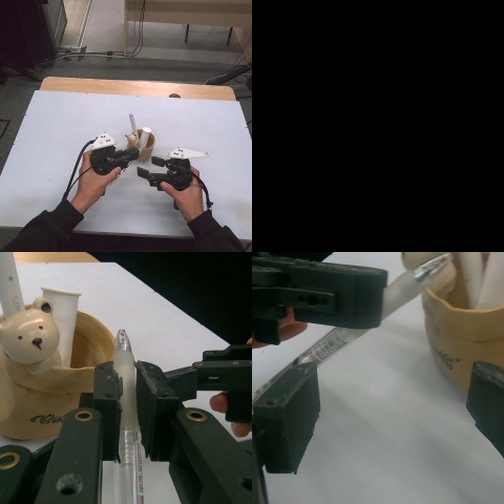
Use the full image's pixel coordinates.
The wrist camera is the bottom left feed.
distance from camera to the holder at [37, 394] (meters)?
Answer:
0.13 m
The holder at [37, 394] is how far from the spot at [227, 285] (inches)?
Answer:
42 in
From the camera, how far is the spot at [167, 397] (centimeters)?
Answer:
8 cm
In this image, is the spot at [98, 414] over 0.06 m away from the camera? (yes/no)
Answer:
Yes
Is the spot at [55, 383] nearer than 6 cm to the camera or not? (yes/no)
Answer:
No
